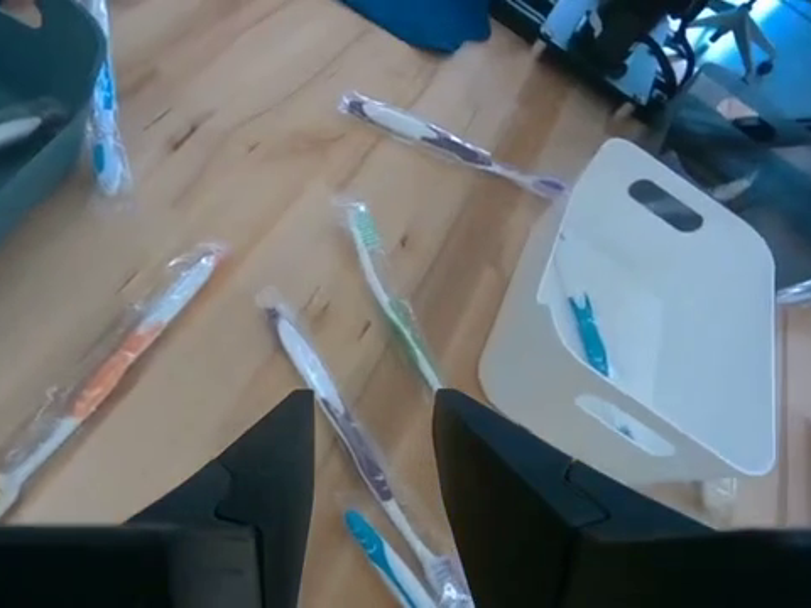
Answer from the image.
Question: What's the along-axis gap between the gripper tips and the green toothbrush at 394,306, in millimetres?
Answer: Approx. 220 millimetres.

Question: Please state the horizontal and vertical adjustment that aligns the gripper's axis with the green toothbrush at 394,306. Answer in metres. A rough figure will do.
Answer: Shift 0.03 metres to the right and 0.06 metres down.

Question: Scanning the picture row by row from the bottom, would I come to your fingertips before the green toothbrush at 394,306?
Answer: Yes.

